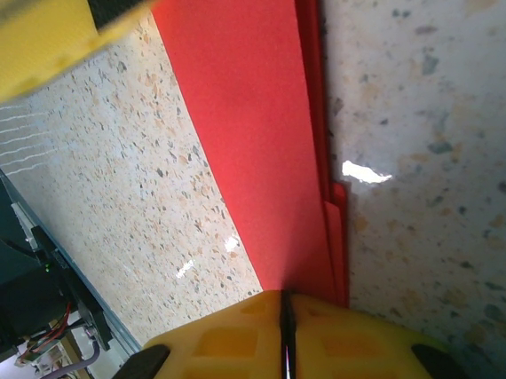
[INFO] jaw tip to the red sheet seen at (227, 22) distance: 7 cm
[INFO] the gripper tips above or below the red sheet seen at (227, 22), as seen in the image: below
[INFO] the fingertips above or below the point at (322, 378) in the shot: above
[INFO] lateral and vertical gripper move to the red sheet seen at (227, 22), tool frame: left 1 cm; up 7 cm
